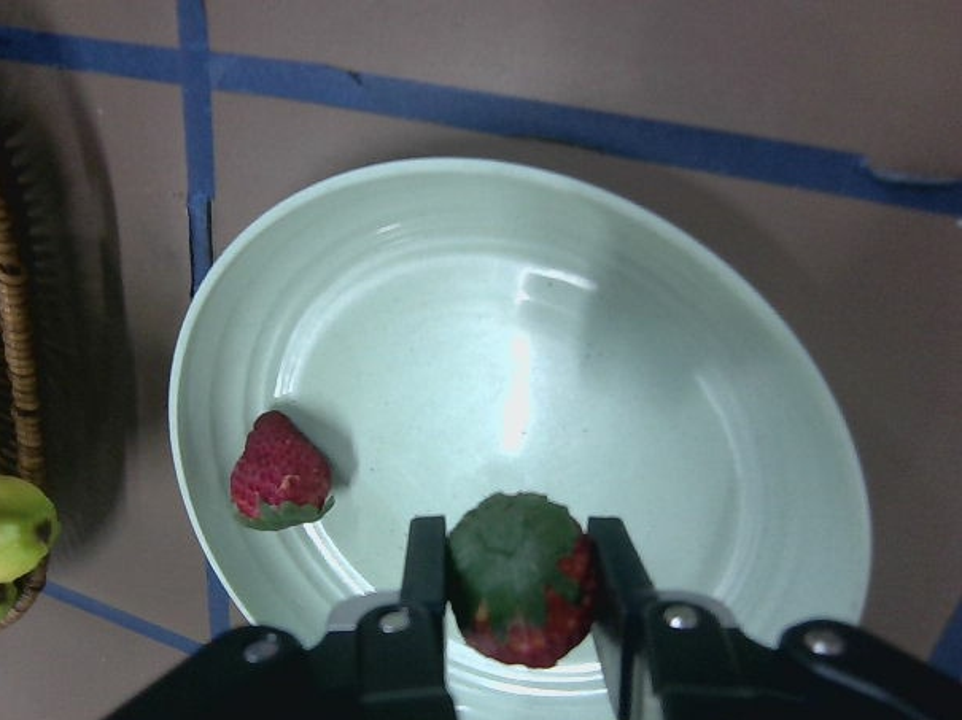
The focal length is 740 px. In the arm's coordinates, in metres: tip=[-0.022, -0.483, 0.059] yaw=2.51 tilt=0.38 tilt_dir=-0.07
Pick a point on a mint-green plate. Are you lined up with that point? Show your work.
Mint-green plate: pixel (692, 398)
Spot straight below the gripper: (519, 560)
Error right in the image ≈ 0.031 m
Error up in the image ≈ 0.019 m
Image right, in the arm's axes = (cos(yaw), sin(yaw)) = (cos(2.51), sin(2.51)) = (-0.807, 0.590)
Image up, in the arm's axes = (-sin(yaw), cos(yaw)) = (-0.590, -0.807)
Move = error right × image right + error up × image up = 0.031 × (-0.807, 0.590) + 0.019 × (-0.590, -0.807) = (-0.036, 0.003) m
New position = tip + move = (-0.022, -0.483) + (-0.036, 0.003) = (-0.058, -0.480) m
Length of the move = √((-0.036)² + 0.003²) = 0.036 m
Lined up (within 0.02 m)? 0.036 ≥ 0.02, so no
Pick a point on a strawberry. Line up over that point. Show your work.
Strawberry: pixel (520, 576)
Spot straight below the gripper: (519, 560)
Error right in the image ≈ 0.008 m
Error up in the image ≈ 0.017 m, after correcting for the viewing angle (in raw pixels, the point is below the landing spot)
Image right, in the arm's axes = (cos(yaw), sin(yaw)) = (cos(2.51), sin(2.51)) = (-0.807, 0.590)
Image up, in the arm's axes = (-sin(yaw), cos(yaw)) = (-0.590, -0.807)
Move = error right × image right + error up × image up = 0.008 × (-0.807, 0.590) + 0.017 × (-0.590, -0.807) = (-0.016, -0.009) m
New position = tip + move = (-0.022, -0.483) + (-0.016, -0.009) = (-0.038, -0.492) m
Length of the move = √((-0.016)² + (-0.009)²) = 0.018 m
Lined up before the move (within 0.02 m)? 0.018 < 0.02, so yes
